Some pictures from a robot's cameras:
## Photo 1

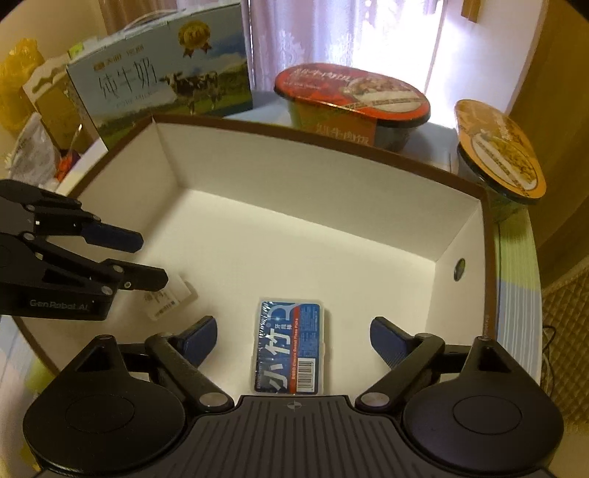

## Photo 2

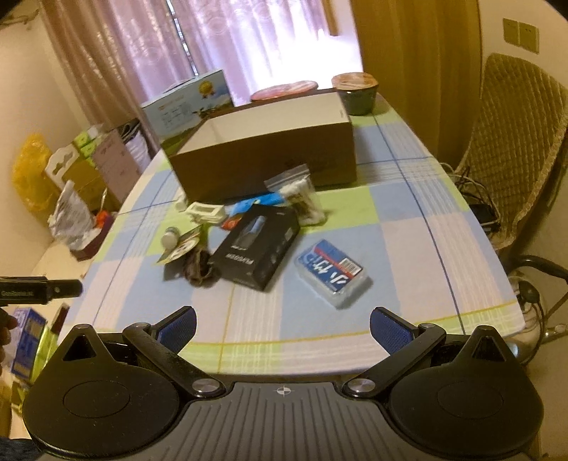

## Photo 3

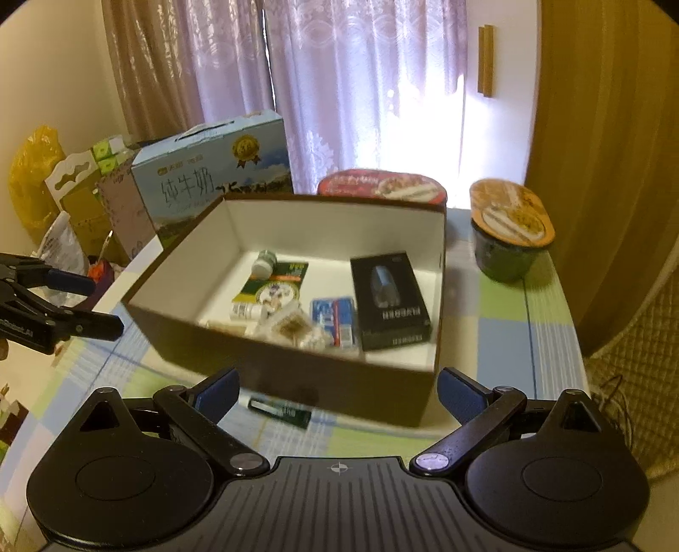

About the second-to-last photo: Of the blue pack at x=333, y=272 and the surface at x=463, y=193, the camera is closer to the blue pack at x=333, y=272.
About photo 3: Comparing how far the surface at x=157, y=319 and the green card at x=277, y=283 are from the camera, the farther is the green card at x=277, y=283.
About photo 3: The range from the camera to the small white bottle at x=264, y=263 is 45.4 cm.
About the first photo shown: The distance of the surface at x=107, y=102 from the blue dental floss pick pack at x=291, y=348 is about 42.6 cm.
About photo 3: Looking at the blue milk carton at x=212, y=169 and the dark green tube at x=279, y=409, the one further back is the blue milk carton.
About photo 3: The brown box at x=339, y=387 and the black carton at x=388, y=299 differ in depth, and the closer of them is the brown box.
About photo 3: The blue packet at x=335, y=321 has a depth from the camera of 36.5 cm.
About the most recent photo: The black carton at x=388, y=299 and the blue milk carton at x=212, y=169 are 35.6 cm apart.
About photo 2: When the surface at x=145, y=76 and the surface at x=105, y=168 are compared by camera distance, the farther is the surface at x=145, y=76.
